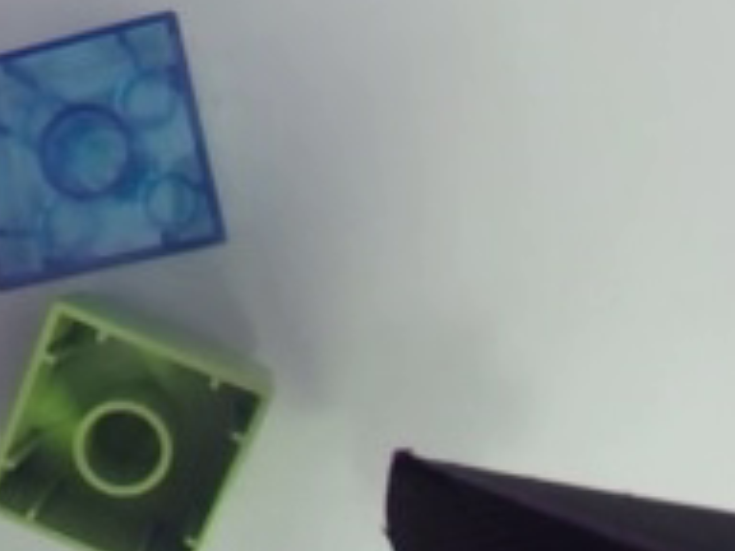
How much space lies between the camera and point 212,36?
0.429ft

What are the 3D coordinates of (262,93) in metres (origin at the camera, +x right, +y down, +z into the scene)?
(-0.016, -0.028, 0.132)

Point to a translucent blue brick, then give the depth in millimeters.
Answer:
(89, 151), 109 millimeters

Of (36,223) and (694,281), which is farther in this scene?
(694,281)

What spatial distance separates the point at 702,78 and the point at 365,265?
6.8 cm

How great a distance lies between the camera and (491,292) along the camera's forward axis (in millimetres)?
139

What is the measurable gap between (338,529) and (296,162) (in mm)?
59

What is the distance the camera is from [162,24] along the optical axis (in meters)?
0.108

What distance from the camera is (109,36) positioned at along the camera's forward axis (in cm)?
10.7

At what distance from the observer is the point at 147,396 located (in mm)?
113

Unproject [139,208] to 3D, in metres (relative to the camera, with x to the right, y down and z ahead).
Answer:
(-0.029, -0.009, 0.110)

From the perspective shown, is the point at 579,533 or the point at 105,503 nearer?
the point at 579,533

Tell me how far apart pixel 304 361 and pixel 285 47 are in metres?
0.049

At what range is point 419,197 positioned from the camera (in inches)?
5.37

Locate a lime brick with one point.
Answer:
(128, 445)

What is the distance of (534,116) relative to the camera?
0.138 metres

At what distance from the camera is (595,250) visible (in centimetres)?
14.1

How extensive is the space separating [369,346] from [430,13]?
0.054 meters

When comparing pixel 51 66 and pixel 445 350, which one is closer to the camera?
pixel 51 66
